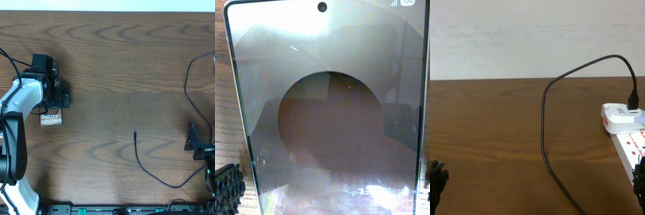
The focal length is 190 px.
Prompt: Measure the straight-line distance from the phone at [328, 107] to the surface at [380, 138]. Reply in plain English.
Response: Approximately 29 millimetres.

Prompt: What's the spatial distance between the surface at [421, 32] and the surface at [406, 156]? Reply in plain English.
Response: approx 57 millimetres

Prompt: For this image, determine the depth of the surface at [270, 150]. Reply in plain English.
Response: 99 millimetres from the camera.

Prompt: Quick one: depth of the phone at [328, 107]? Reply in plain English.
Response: That's 90 millimetres.

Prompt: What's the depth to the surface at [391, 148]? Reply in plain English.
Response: Around 91 millimetres.

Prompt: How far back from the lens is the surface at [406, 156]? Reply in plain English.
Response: 92 millimetres, roughly.

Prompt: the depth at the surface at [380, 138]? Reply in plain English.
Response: I'd estimate 91 millimetres.

